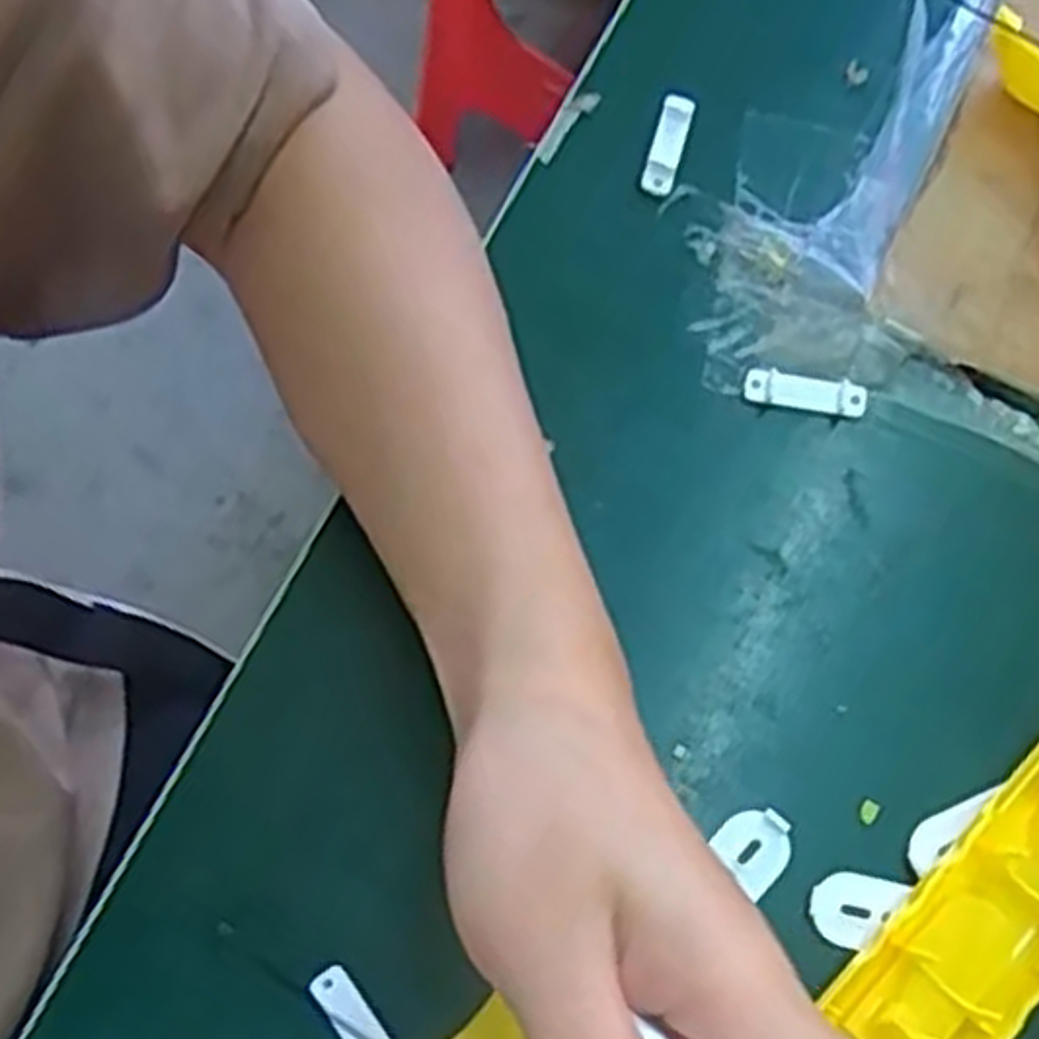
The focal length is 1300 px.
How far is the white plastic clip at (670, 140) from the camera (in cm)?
42.3
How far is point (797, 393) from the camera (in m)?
0.398
